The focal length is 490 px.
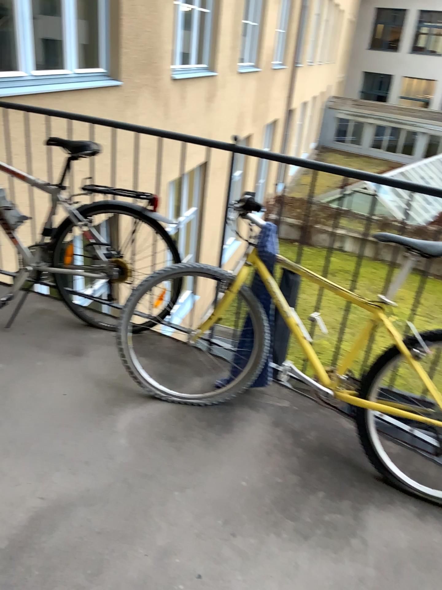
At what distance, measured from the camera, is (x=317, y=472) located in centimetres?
182

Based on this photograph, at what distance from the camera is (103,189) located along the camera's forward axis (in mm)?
2402

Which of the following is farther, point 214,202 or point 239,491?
point 214,202

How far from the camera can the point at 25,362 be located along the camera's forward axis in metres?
2.24

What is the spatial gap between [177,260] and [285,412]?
2.67 ft

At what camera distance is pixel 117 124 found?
2.29m

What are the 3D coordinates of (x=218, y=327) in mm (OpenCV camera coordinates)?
(-6, 164, 2070)

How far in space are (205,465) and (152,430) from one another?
0.27 m

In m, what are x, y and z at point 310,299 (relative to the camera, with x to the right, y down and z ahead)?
(0.35, 0.04, 1.88)

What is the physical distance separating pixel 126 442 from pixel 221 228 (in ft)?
3.27

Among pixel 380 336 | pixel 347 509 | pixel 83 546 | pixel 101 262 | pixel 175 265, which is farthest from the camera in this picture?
pixel 101 262

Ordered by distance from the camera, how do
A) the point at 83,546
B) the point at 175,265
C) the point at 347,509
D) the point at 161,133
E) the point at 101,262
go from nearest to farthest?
the point at 83,546 → the point at 347,509 → the point at 175,265 → the point at 161,133 → the point at 101,262

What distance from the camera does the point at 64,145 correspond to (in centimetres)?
225

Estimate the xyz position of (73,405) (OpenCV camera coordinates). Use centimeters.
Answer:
(-61, 48, 202)

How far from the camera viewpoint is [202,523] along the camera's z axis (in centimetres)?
159

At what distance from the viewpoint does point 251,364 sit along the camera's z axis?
2.15 m

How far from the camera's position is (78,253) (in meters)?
2.48

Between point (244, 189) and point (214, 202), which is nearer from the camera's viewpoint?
point (244, 189)

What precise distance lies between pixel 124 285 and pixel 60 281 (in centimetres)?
51

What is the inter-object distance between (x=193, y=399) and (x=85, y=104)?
365 centimetres

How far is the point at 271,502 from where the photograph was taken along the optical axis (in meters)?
1.68

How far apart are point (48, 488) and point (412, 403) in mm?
1291

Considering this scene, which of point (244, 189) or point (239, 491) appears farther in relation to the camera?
point (244, 189)
